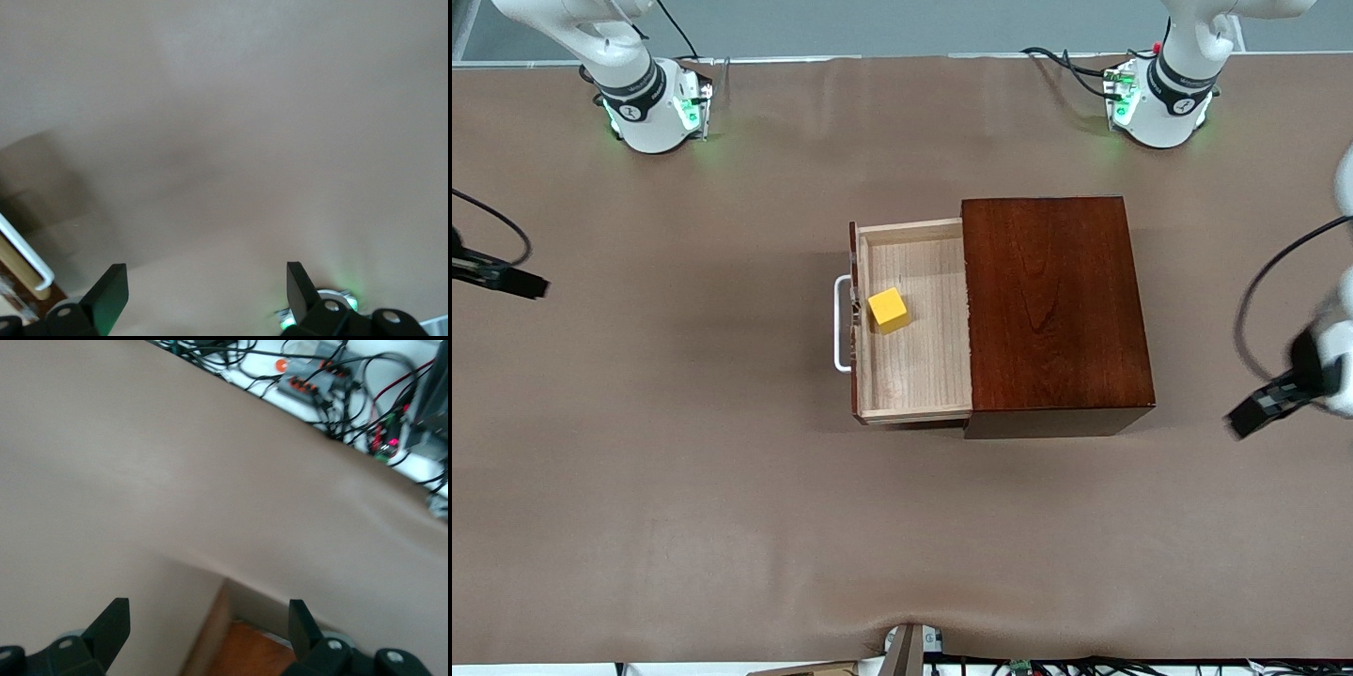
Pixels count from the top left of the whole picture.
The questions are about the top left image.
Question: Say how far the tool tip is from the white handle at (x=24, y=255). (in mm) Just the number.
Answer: 427

